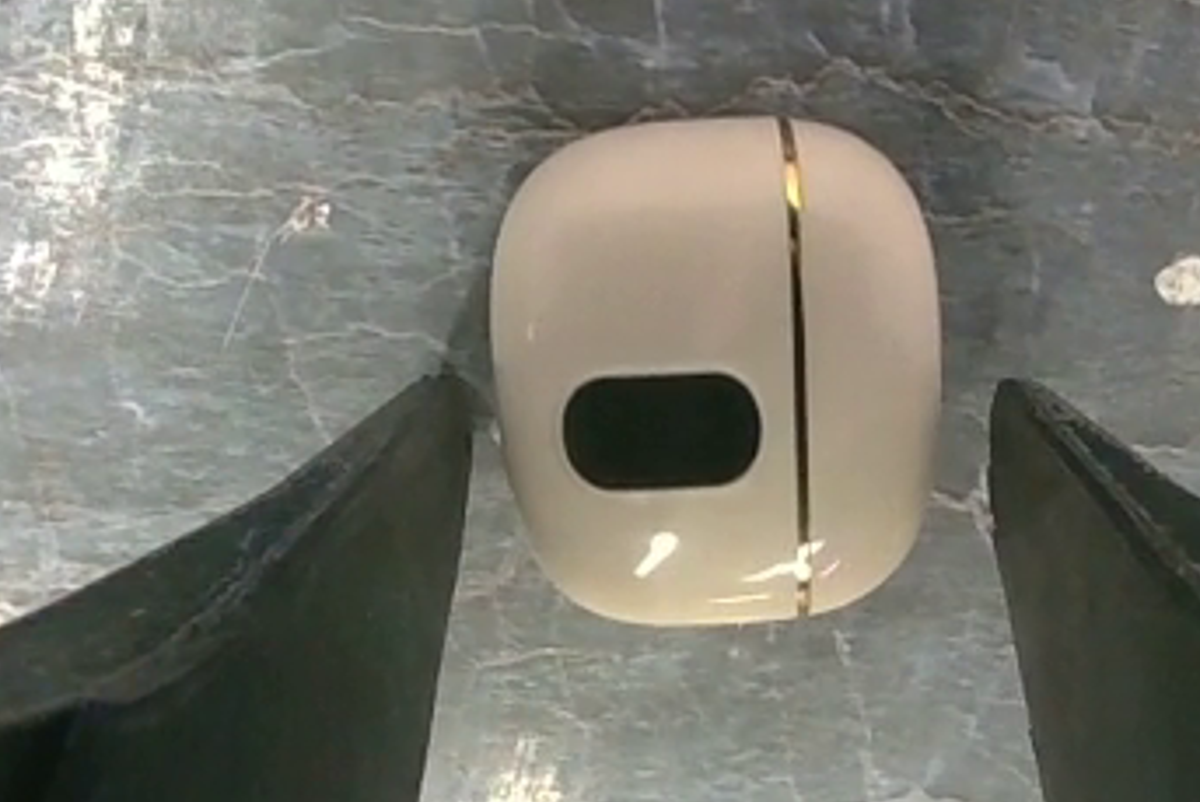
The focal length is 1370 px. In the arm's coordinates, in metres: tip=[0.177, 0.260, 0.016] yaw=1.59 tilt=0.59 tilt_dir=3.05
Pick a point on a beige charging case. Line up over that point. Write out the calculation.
Beige charging case: pixel (718, 288)
Where the gripper would land: (728, 414)
Error right in the picture ≈ -0.002 m
Error up in the picture ≈ 0.020 m
Picture right, in the arm's axes = (cos(yaw), sin(yaw)) = (cos(1.59), sin(1.59)) = (-0.019, 1.000)
Picture up, in the arm's axes = (-sin(yaw), cos(yaw)) = (-1.000, -0.019)
Move = error right × picture right + error up × picture up = -0.002 × (-0.019, 1.000) + 0.020 × (-1.000, -0.019) = (-0.020, -0.002) m
Target = tip + move = (0.177, 0.260) + (-0.020, -0.002) = (0.157, 0.258) m
Distance to move = √((-0.020)² + (-0.002)²) = 0.02010 m
Lined up before moving (within 0.02 m)? 0.02010 ≥ 0.02, so no
